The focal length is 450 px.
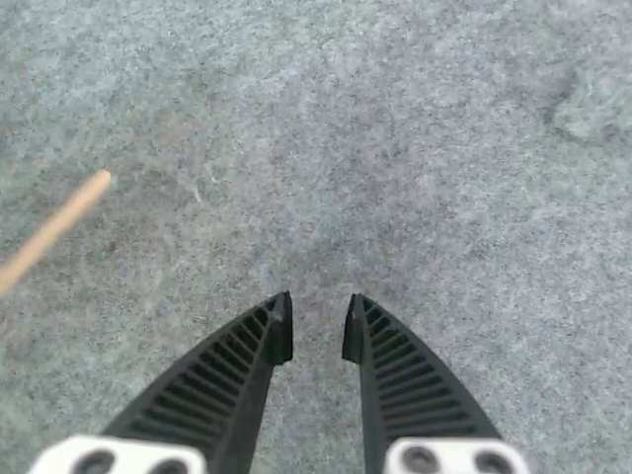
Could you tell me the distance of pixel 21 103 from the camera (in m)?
0.237

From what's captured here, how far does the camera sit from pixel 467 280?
192 millimetres

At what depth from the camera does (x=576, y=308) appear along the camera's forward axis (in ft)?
0.612

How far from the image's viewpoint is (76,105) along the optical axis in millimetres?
233

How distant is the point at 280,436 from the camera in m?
0.175

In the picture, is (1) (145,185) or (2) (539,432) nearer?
(2) (539,432)

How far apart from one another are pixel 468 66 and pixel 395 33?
0.042 metres

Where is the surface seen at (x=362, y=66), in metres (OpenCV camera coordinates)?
(0.026, -0.085, 0.231)

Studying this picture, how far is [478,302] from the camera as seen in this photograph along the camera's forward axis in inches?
7.43

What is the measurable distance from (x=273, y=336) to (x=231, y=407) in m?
0.030

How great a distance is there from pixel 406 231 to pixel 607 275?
0.282 ft

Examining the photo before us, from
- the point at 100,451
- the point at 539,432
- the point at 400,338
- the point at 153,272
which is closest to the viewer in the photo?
the point at 100,451

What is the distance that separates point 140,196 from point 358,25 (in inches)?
5.66

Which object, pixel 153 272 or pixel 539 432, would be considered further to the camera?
pixel 153 272

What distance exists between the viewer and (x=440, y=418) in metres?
0.085

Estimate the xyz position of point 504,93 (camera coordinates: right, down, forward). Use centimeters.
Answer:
(9.5, -6.9, 22.3)

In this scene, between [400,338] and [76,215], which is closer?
[400,338]

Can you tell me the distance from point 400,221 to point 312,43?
10.9cm

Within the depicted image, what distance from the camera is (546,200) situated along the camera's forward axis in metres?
0.203

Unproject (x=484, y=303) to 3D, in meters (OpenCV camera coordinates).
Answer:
(0.073, 0.030, 0.189)

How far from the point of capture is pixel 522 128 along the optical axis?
0.708 feet

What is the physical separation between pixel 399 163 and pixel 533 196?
0.062 metres

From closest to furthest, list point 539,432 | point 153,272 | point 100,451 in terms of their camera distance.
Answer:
point 100,451
point 539,432
point 153,272
